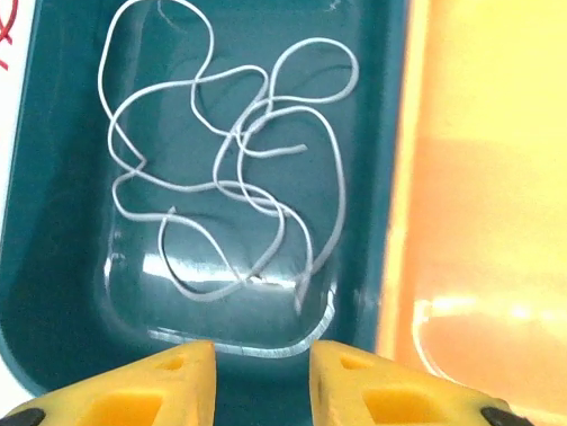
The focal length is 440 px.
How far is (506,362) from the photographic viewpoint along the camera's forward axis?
209 mm

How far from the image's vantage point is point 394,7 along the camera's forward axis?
0.165 meters

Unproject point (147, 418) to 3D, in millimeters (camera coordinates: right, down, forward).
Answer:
(-22, 33, 72)

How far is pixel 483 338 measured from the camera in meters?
0.211

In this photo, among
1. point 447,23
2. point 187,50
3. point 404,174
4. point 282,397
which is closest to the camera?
point 404,174

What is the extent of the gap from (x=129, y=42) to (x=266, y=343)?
184mm

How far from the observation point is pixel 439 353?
0.214 m

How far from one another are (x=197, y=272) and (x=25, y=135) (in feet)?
0.347

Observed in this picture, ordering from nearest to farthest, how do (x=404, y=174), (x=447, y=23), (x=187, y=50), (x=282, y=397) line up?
(x=404, y=174)
(x=282, y=397)
(x=447, y=23)
(x=187, y=50)

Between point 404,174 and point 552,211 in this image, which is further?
point 552,211

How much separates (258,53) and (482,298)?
16.7cm

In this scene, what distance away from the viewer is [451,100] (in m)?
0.219

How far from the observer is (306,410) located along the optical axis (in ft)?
0.560

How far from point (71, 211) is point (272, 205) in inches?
4.11

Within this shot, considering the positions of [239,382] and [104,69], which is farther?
[104,69]

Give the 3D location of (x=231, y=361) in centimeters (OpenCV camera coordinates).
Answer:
(-2.7, 7.5, 22.5)

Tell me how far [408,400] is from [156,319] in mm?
187

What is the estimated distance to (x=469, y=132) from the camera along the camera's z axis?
0.217 metres

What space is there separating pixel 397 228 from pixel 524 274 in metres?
0.089

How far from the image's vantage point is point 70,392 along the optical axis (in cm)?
6.8

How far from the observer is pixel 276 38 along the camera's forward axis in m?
0.236

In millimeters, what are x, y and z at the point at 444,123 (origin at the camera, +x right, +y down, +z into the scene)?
(79, -44, 219)
